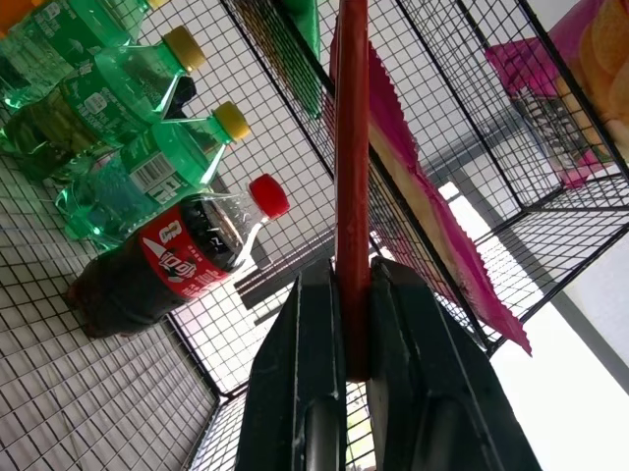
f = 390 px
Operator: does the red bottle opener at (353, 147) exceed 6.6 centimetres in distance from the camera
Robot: Yes
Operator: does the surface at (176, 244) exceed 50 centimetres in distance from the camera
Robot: No
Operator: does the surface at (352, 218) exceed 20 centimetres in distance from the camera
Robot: No
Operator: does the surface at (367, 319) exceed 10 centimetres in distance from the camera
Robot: No
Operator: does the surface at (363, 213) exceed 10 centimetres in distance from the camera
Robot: No
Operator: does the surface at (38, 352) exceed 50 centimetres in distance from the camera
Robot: No
